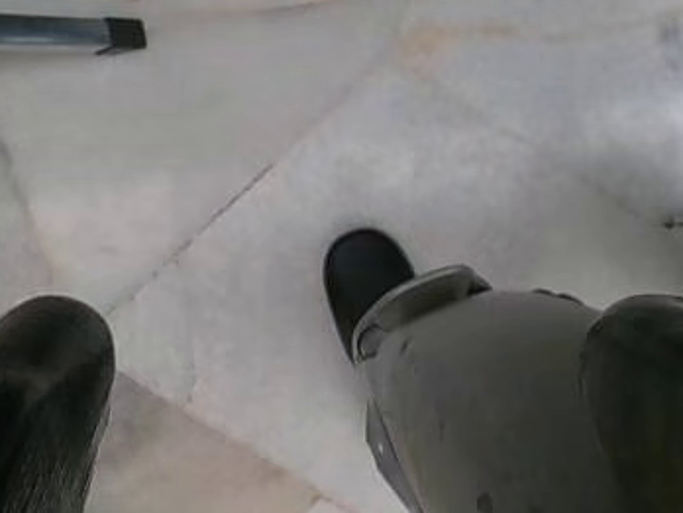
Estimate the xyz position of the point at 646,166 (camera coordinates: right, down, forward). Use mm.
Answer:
(220, -64, 584)

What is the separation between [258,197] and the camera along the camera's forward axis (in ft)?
1.889

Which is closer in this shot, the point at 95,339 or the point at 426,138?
the point at 95,339

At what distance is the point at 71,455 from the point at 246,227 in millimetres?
500

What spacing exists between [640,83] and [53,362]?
0.574 m

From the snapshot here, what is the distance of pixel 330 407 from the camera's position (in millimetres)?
588

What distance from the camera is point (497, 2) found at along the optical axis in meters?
0.573

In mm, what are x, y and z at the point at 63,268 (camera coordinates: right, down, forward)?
(-208, 9, 572)

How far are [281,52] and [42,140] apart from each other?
0.186 metres

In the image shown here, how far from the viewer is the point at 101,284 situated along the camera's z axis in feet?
1.886

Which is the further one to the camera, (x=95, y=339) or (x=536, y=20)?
(x=536, y=20)

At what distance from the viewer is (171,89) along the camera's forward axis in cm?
56.7

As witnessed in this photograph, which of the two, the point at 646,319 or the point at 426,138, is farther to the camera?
the point at 426,138

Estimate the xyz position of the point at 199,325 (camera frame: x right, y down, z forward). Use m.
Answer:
(-0.107, 0.053, 0.581)

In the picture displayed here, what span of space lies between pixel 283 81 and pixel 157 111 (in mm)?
94

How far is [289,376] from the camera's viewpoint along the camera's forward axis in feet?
1.921

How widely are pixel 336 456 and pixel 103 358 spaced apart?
1.693 ft

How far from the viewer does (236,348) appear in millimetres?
583

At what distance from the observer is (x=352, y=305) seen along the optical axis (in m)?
0.574

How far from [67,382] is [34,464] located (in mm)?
13

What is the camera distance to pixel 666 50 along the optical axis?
0.581 m
